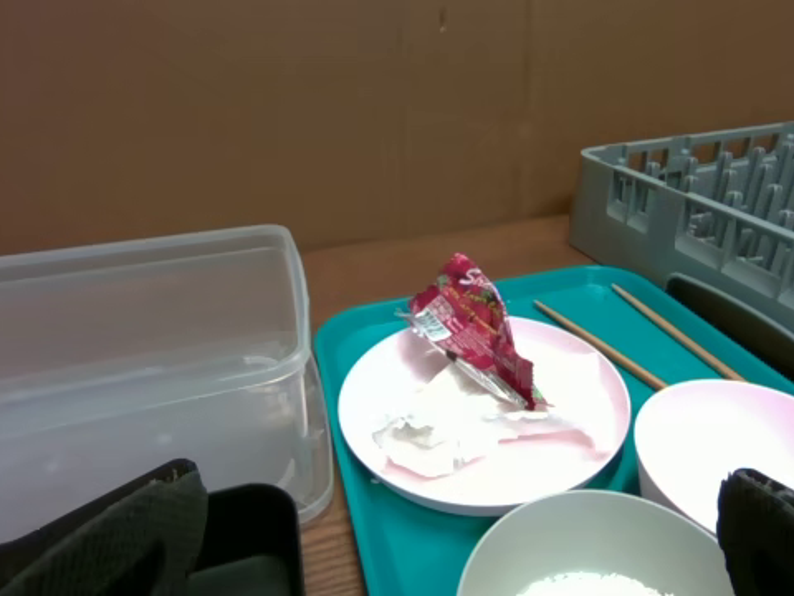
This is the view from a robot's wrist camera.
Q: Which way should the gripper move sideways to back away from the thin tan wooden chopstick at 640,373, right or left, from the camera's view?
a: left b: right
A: a
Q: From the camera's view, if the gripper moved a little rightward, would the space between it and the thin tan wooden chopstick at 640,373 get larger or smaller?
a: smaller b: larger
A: a
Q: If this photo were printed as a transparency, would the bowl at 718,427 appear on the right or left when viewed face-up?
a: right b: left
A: a
